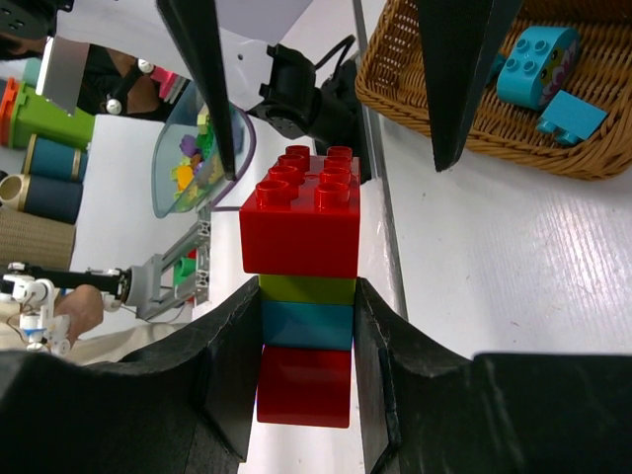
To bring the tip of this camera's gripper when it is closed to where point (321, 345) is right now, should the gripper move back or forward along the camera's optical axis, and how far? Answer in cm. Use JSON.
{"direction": "back", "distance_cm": 2.0}

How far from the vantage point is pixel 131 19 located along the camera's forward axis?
34.4cm

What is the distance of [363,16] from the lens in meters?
0.56

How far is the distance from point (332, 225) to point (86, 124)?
91.54 inches

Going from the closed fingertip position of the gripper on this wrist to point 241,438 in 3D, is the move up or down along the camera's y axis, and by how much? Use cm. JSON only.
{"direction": "down", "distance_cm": 3.5}

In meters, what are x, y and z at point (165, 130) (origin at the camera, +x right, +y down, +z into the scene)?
(-0.396, -0.261, 0.966)

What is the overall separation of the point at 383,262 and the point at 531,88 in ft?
0.73

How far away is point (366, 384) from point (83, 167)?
90.04 inches

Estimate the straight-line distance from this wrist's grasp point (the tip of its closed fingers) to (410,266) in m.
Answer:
0.28

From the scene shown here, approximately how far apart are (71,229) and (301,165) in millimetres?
2062

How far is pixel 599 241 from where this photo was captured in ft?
0.92

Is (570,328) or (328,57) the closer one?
(570,328)

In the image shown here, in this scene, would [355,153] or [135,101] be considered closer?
[355,153]

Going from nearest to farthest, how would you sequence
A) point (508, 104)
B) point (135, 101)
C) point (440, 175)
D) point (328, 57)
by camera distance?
point (508, 104) < point (440, 175) < point (328, 57) < point (135, 101)

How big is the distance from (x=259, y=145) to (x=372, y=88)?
0.36 meters

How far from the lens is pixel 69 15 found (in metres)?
0.33

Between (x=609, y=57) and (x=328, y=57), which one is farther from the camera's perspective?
(x=328, y=57)

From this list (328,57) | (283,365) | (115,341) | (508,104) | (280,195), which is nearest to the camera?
(280,195)

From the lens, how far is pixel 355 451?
424 millimetres

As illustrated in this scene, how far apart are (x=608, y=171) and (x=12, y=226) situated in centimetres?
203.0

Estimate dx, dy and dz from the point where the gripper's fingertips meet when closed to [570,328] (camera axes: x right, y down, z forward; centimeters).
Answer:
(18.9, 5.1, 13.6)

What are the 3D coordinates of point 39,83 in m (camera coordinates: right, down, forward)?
(-0.539, -0.288, 0.727)

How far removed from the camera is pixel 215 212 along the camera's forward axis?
2.850ft

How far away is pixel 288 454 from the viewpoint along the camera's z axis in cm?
52.2

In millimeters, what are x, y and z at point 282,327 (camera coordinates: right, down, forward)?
(-13, 30, 127)

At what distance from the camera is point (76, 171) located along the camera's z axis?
75.45 inches

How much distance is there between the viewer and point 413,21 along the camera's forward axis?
0.44 metres
